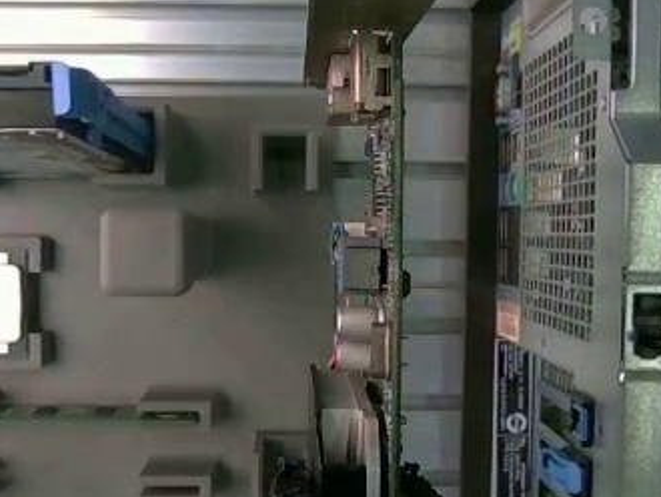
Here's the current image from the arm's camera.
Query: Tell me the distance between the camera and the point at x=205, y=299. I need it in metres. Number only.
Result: 0.401
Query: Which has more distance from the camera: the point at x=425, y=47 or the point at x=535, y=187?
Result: point at x=425, y=47
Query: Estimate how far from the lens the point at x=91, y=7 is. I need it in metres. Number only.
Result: 0.400
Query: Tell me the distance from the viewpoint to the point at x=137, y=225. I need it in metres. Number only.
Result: 0.258
